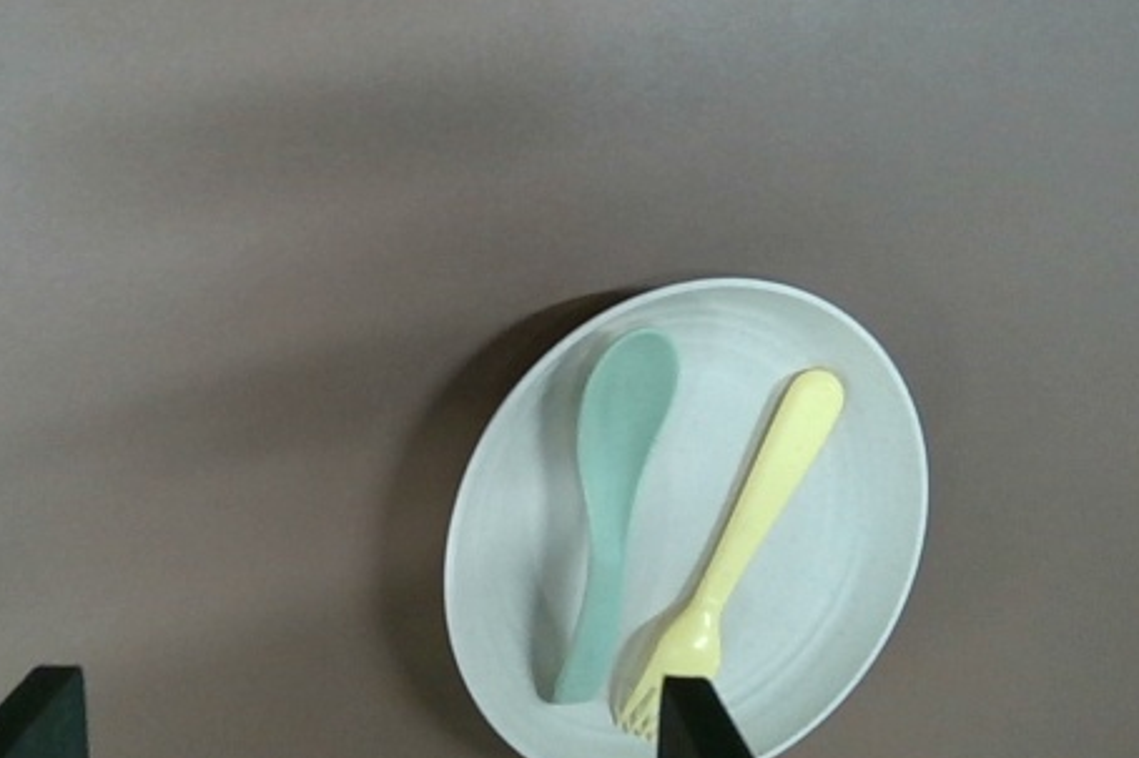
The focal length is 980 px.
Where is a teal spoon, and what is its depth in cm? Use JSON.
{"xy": [630, 390], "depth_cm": 34.2}
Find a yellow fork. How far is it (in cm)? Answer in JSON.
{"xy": [814, 397], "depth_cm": 37.4}
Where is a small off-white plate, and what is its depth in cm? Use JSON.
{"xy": [814, 611], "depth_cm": 40.1}
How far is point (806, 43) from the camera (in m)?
0.360
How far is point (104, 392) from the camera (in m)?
0.312
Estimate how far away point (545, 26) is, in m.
0.330
